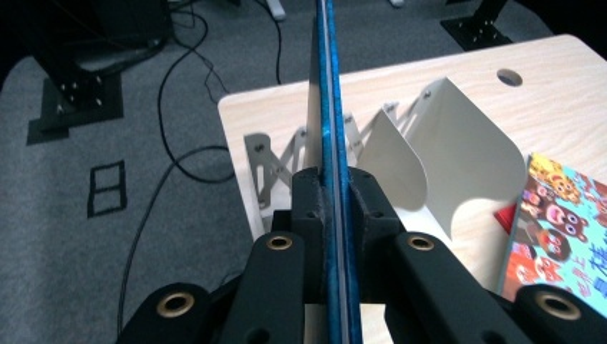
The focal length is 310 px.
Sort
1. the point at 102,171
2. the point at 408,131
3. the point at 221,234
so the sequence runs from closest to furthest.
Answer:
1. the point at 408,131
2. the point at 221,234
3. the point at 102,171

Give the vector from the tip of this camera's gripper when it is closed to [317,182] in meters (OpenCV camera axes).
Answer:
(-0.005, -0.004, -0.015)

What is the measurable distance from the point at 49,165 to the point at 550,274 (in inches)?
57.73

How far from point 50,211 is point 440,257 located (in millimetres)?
1333

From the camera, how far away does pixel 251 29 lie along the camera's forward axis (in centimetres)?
166.3

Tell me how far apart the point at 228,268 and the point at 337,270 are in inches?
39.20

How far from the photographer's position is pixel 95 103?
1302 mm

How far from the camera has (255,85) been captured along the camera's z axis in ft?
4.738

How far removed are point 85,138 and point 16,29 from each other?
398 millimetres

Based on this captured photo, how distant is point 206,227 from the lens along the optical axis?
41.95 inches

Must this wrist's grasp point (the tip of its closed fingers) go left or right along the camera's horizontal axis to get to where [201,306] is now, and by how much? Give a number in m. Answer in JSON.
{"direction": "left", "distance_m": 0.028}

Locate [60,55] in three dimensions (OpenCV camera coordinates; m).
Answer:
(-0.890, -0.429, 1.130)

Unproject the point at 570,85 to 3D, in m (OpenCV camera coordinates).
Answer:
(0.524, -0.171, 0.605)

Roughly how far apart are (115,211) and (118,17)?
869mm

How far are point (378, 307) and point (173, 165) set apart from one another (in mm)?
1023

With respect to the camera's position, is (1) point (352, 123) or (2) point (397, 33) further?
(2) point (397, 33)

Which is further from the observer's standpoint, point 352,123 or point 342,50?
point 342,50

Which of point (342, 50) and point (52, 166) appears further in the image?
point (342, 50)

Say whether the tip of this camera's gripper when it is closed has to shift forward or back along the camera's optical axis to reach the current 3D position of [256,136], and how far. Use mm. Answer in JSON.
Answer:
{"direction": "forward", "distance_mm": 160}

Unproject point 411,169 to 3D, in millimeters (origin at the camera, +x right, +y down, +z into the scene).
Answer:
(106, -2, 306)

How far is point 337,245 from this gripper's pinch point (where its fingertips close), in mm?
34

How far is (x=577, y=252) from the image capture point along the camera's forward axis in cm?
38.4

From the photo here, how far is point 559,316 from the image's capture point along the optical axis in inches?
2.10

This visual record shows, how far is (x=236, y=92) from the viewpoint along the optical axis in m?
1.413

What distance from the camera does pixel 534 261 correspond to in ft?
1.223

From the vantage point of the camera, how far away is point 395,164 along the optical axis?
1.079 ft

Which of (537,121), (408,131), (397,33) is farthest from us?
(397,33)
